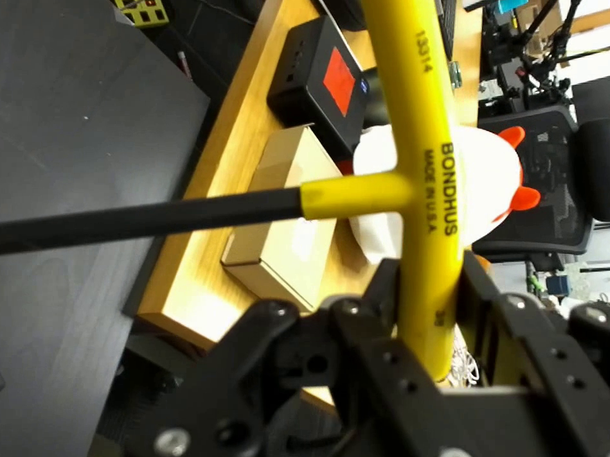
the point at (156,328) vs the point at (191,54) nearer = The point at (156,328)
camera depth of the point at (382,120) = 628 millimetres
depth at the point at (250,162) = 457 millimetres
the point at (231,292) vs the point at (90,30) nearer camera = The point at (90,30)
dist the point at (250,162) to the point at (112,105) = 140 millimetres
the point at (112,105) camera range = 349 millimetres
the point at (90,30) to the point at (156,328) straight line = 225 millimetres
